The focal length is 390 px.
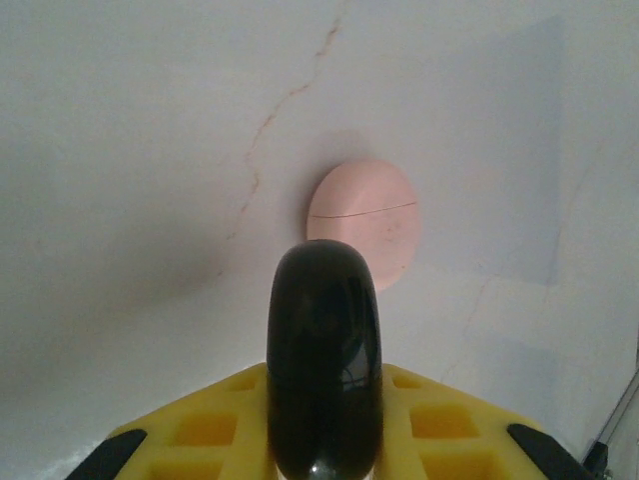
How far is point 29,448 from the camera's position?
0.094 meters

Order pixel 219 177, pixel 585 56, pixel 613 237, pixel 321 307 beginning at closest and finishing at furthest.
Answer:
1. pixel 321 307
2. pixel 219 177
3. pixel 585 56
4. pixel 613 237

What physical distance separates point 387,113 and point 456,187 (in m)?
0.063

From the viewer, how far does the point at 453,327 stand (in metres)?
0.216

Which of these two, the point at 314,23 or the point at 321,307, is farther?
the point at 314,23

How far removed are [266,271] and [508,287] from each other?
0.620ft

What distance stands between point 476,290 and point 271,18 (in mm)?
180

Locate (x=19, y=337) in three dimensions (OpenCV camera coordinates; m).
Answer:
(-0.070, 0.023, 0.091)

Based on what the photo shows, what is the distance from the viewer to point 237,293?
12.7 centimetres

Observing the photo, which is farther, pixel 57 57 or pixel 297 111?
pixel 297 111

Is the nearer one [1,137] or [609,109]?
[1,137]

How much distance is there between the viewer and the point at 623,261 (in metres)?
0.442

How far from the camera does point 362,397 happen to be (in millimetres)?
62

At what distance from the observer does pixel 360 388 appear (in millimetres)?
61

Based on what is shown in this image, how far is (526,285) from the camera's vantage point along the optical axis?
10.82 inches

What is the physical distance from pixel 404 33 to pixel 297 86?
0.064 metres

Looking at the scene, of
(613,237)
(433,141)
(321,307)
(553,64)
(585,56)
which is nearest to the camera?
(321,307)

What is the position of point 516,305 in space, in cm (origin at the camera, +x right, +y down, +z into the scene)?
(13.4, 4.5, 26.7)

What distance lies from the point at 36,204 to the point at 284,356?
0.071m

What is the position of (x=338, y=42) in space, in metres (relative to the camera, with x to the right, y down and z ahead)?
(0.007, -0.072, 0.142)

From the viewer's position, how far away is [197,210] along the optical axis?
115 millimetres

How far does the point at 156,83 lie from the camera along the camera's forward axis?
10.4 centimetres

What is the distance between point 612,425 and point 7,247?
64.1 centimetres
